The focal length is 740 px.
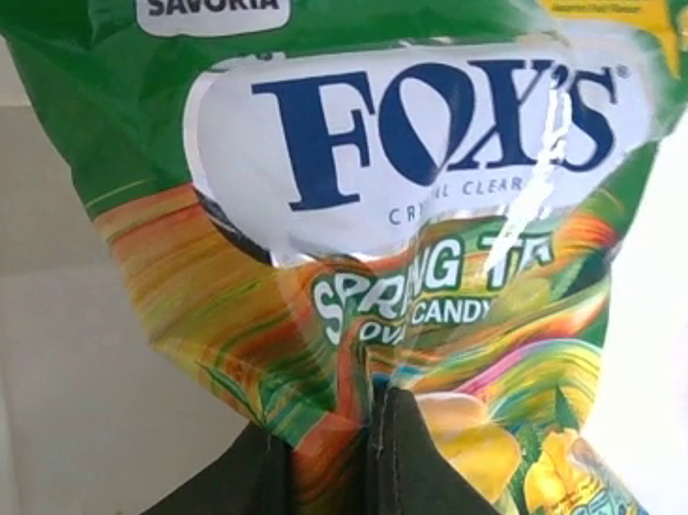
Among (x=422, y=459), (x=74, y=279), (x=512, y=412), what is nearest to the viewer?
(x=422, y=459)

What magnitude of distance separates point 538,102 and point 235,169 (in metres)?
0.047

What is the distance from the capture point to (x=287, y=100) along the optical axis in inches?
4.14

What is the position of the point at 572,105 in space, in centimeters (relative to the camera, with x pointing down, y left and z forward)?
(-2.3, -3.6, 11.5)

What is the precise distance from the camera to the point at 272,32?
0.345 feet

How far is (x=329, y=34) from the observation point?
0.107 metres

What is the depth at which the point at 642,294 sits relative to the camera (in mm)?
228

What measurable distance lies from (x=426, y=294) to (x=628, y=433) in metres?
0.140

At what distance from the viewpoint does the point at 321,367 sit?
0.109 m

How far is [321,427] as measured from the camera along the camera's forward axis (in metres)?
0.109

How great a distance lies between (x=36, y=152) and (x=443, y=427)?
0.114 meters

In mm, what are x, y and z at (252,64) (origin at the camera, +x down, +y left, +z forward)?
(-27, 13, 105)

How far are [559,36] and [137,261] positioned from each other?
0.073 m

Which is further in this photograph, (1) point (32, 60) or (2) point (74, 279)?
(2) point (74, 279)

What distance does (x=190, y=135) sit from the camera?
0.104 m

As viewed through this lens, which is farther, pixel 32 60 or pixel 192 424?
pixel 192 424

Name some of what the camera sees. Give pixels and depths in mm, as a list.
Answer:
- green-yellow candy packet [407,176]: 109 mm

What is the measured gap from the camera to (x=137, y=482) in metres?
0.172
